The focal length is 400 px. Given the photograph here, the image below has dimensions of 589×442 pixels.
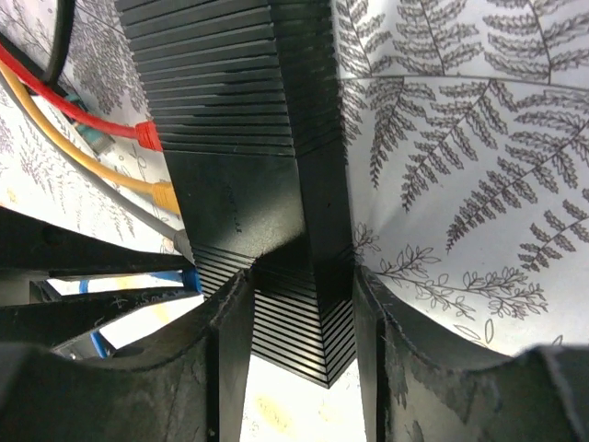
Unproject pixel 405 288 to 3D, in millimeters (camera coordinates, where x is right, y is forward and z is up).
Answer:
(40, 142, -24)

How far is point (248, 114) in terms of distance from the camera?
11.8 centimetres

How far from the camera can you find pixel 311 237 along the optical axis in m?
0.127

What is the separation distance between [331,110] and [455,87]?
37mm

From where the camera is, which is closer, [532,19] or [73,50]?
[532,19]

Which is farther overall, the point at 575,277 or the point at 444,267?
the point at 444,267

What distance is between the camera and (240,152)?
12.7 cm

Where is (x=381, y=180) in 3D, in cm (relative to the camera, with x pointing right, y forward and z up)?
(2.8, 12.9, 1.3)

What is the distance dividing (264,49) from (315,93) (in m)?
0.020

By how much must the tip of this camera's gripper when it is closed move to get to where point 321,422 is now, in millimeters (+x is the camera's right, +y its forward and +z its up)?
(12, 67, -90)

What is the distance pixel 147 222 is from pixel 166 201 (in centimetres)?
3.9

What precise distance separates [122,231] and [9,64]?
113 millimetres

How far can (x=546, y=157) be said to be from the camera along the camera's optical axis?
0.318ft

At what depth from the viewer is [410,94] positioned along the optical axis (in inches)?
4.39

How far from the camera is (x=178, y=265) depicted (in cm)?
19.4

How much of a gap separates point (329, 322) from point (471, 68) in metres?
0.092

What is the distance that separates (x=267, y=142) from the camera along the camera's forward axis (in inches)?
4.67

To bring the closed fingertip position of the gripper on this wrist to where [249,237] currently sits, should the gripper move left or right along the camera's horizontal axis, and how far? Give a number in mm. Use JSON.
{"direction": "left", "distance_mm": 19}

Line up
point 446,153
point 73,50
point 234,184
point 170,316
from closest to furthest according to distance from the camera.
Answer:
1. point 446,153
2. point 234,184
3. point 73,50
4. point 170,316

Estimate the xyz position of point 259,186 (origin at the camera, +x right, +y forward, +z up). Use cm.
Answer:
(-1.1, 12.9, 1.1)

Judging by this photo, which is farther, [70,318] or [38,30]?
[38,30]

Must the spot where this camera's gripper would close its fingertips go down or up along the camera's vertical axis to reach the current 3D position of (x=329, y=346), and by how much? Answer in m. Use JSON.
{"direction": "down", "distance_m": 0.026}

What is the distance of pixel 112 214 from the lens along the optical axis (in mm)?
263

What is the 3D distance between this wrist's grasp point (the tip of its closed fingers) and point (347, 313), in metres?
0.023

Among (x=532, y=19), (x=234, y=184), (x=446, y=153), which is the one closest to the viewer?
(x=532, y=19)

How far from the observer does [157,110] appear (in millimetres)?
140

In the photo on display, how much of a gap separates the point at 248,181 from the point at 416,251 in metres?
0.060
